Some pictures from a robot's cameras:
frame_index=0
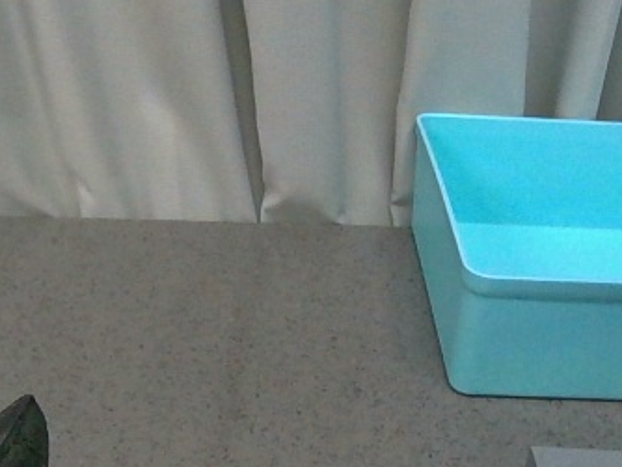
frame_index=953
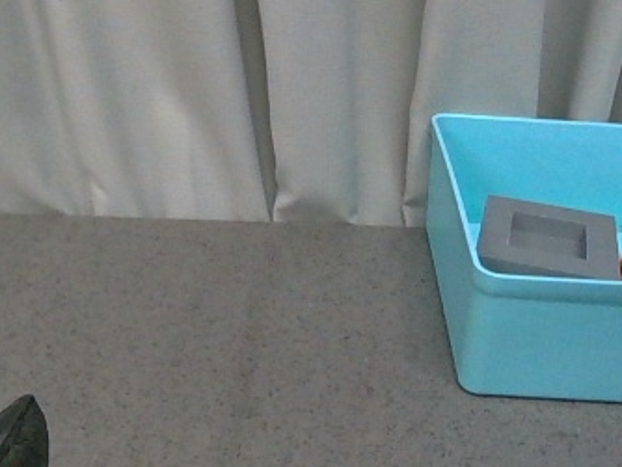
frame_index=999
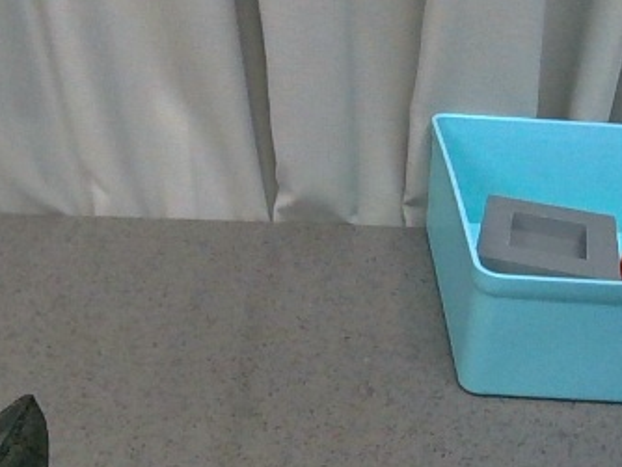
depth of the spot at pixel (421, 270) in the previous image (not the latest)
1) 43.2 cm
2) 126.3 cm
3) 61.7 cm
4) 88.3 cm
3
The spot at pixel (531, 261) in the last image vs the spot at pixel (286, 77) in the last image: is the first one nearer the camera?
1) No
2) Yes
2
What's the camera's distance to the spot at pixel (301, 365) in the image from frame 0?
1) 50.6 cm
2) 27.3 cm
1
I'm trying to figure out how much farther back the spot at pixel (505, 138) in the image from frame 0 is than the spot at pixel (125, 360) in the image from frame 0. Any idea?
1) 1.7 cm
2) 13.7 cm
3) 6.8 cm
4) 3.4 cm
2
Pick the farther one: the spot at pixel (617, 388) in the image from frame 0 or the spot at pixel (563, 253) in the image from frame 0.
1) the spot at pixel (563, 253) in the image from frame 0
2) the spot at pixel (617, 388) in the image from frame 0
1
